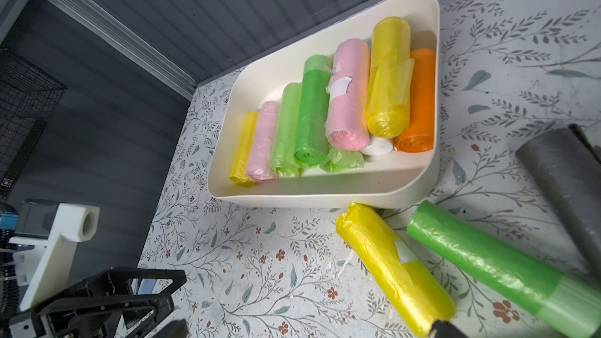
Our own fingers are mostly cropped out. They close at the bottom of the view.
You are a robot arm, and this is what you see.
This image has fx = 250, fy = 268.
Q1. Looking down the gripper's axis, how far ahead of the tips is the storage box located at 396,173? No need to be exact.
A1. 24 cm from the fingertips.

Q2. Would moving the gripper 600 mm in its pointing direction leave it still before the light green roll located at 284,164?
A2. no

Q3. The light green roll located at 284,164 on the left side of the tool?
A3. yes

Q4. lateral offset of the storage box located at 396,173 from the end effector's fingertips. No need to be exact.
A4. It's 11 cm to the right.

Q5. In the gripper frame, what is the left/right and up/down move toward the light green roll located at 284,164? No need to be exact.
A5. The gripper should go 5 cm to the left and 5 cm down.

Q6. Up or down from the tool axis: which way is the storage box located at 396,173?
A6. To aim directly at the storage box located at 396,173, the end effector must shift, in its own frame, down.

